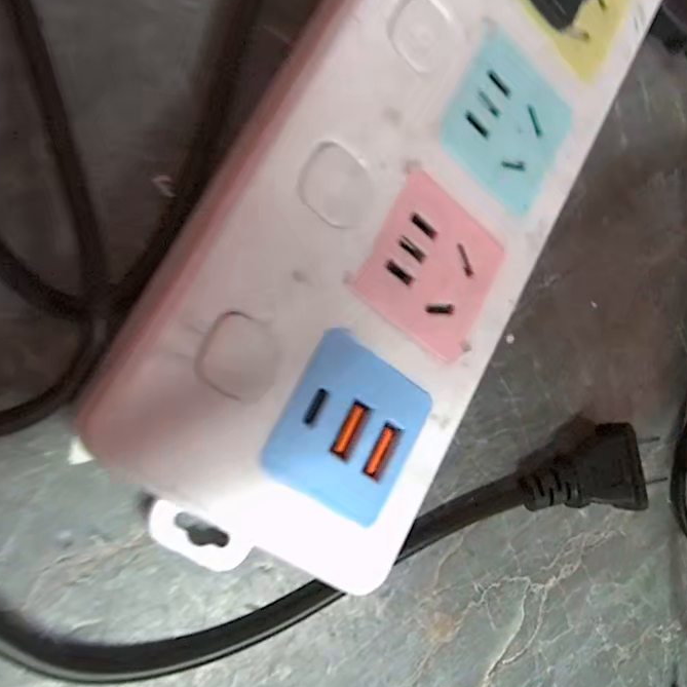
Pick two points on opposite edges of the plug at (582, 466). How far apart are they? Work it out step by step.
Physical size ≈ 3.5 cm
Edge pixels: (539, 466), (642, 466)
Apparent size = 642 - 539 = 103 px
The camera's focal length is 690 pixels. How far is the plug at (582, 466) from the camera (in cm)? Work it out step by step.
Depth = focal length * physical size / apparent size = 690 * 3.5 / 103 = 23.4 cm
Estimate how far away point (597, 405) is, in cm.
24.3
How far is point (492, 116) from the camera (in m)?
0.175
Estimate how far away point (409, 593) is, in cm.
20.7
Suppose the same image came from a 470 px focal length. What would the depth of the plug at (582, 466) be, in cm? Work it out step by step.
Depth = focal length * physical size / apparent size = 470 * 3.5 / 103 = 16.0 cm
